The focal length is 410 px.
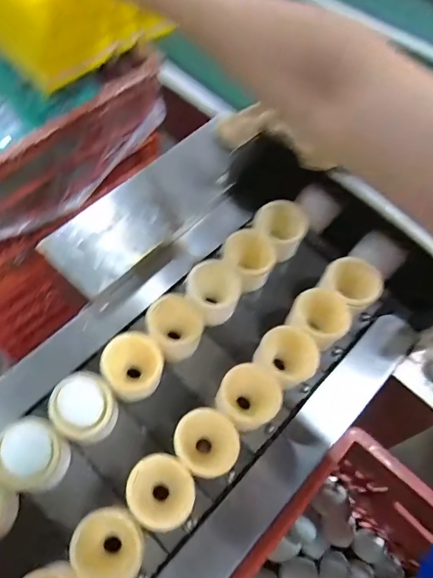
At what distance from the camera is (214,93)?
885 mm

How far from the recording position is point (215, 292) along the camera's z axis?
18.93 inches

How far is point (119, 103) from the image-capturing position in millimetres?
650

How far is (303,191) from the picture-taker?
0.578 m

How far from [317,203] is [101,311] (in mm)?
329

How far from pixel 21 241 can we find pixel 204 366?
1.278 feet

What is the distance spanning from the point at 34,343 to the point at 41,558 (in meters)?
0.461

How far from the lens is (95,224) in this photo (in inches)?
20.78

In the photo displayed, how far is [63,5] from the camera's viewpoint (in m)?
0.591

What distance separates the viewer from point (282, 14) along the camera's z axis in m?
0.388

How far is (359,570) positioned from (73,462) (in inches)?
17.97

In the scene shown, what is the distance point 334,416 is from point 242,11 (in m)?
0.579

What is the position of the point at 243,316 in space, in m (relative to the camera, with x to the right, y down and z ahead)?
(0.033, 0.035, 0.504)

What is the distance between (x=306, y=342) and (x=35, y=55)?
594mm

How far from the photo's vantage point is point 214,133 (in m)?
0.611

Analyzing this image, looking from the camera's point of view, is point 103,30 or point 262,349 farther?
point 103,30

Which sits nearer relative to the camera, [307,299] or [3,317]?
[307,299]

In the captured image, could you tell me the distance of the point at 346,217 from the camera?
1.940 ft

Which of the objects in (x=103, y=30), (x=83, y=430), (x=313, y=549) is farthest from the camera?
(x=103, y=30)

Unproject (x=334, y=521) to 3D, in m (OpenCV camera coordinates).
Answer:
(0.163, 0.321, 0.550)

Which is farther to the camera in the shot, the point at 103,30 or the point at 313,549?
the point at 103,30

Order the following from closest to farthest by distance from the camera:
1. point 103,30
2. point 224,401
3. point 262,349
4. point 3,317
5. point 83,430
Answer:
point 83,430, point 224,401, point 262,349, point 103,30, point 3,317

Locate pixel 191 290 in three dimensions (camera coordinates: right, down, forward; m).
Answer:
(-0.030, 0.003, 0.487)
